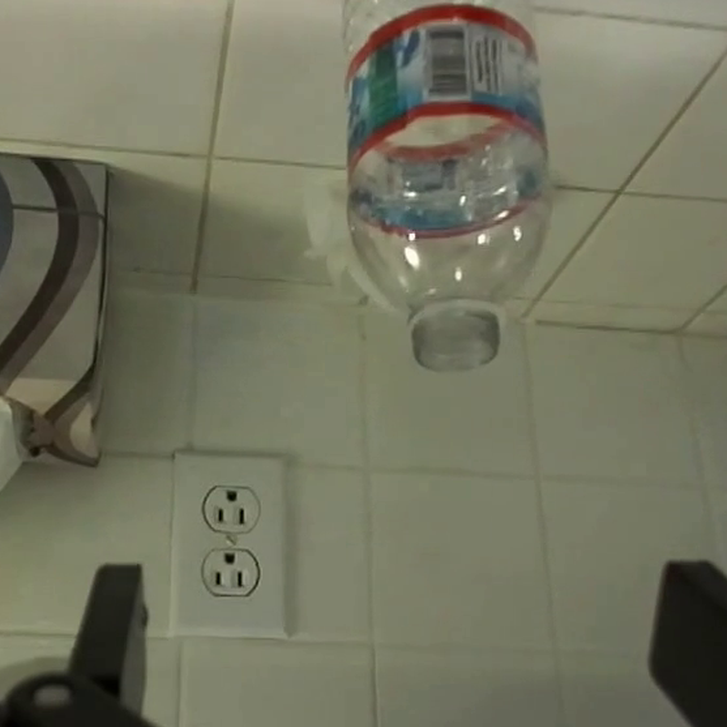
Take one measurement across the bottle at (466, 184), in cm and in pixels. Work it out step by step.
Physical span ≈ 6.0 cm
Edges: (348, 186), (548, 183)
Span in the image = √((548 − 348)² + (186 − 183)²) = 200 px
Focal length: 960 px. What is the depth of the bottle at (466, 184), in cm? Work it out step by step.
Depth = focal length × physical span / span in the image = 960 × 6.0 / 200 = 28.8 cm
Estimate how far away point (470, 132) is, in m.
0.276
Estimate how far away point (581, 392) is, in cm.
62.1
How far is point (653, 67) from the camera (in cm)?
43.4
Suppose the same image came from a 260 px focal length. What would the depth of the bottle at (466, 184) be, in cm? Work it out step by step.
Depth = focal length × physical span / span in the image = 260 × 6.0 / 200 = 7.8 cm
